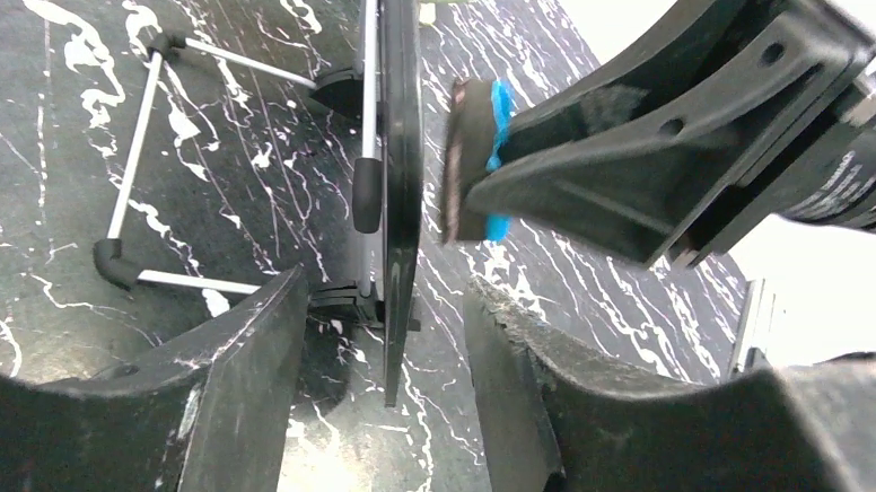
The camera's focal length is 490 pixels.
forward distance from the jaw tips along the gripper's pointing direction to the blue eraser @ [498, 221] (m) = 0.058
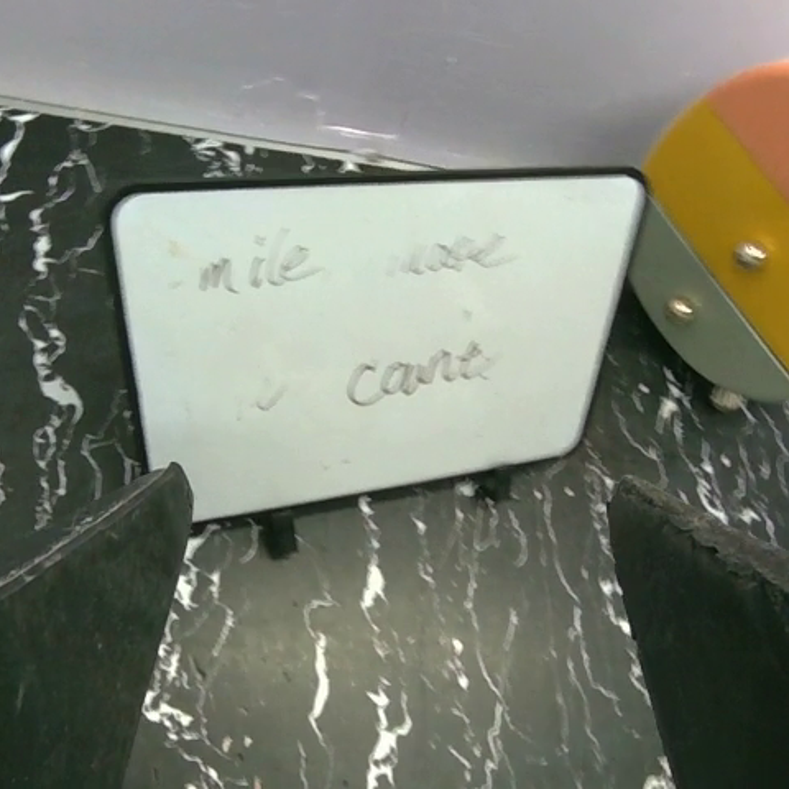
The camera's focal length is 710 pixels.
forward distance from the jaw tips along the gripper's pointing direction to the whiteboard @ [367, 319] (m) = 0.204
